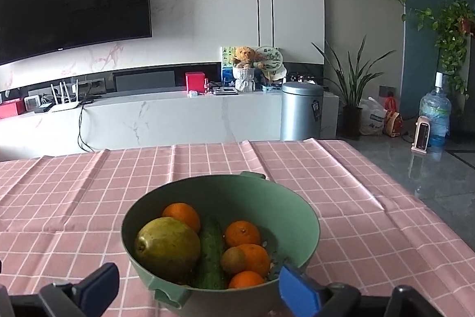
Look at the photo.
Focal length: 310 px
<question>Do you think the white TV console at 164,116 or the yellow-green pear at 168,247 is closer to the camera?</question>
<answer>It's the yellow-green pear.</answer>
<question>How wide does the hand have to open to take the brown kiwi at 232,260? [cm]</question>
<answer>Probably around 2.5 cm.</answer>
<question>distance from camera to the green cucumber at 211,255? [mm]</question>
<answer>Roughly 309 mm from the viewpoint.</answer>
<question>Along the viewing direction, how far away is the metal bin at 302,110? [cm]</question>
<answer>Looks like 157.0 cm.</answer>
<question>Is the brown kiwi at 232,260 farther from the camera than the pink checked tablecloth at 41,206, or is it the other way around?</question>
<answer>I'd go with the pink checked tablecloth.</answer>
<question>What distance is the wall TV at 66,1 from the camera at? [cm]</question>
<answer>The depth is 148.8 cm.</answer>
